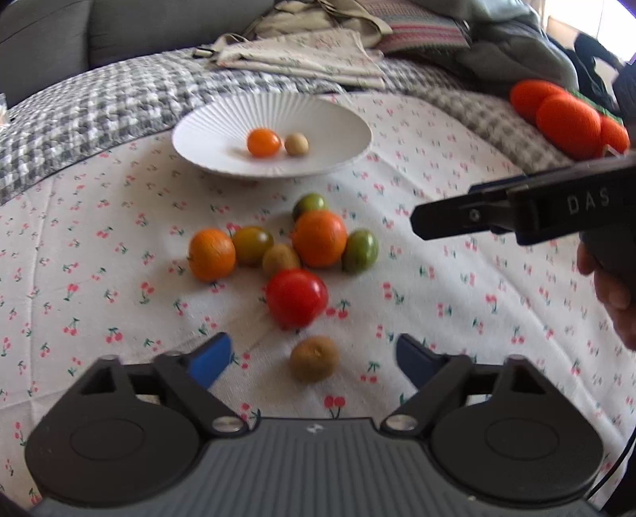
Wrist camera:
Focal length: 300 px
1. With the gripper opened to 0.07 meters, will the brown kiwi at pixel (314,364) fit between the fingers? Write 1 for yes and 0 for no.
1
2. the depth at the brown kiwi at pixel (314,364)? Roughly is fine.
The brown kiwi at pixel (314,364) lies at roughly 0.15 meters from the camera.
